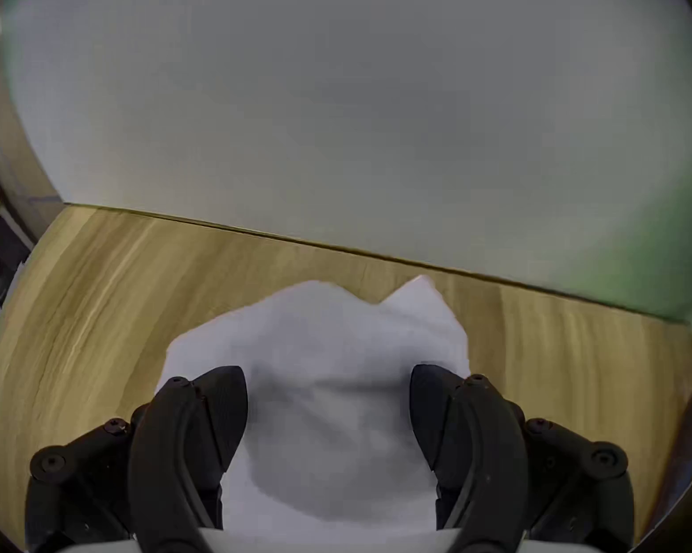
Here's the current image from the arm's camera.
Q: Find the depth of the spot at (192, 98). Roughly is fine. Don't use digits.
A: eight centimetres
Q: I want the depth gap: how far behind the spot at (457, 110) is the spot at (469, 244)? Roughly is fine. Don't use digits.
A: six centimetres
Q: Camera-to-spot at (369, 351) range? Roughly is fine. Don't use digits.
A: thirteen centimetres
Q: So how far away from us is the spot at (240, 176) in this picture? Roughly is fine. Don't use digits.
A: twelve centimetres
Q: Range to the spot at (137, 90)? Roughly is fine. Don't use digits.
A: eight centimetres
